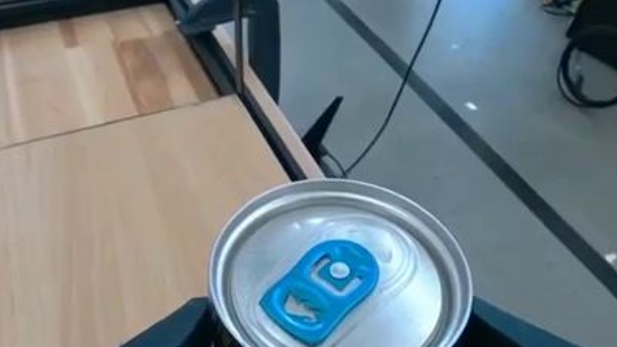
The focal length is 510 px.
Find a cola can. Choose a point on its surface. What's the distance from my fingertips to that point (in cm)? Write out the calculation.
Where the fingertips would meet: pixel (340, 316), depth ~ 10.9 cm
Cola can: pixel (343, 279), depth ~ 10.0 cm
Ahead = object depth - fingertip depth = 10.0 - 10.9 = -0.9 cm
Right of the fingertips ~ 0.0 cm
Down from the fingertips ~ -0.9 cm
Total distance = sqrt(ahead**2 + right**2 + down**2) = sqrt((-0.9)**2 + 0.0**2 + (-0.9)**2) = 1.3 cm
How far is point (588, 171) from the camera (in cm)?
164.2
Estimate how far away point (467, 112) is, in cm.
181.8
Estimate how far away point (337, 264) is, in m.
0.102
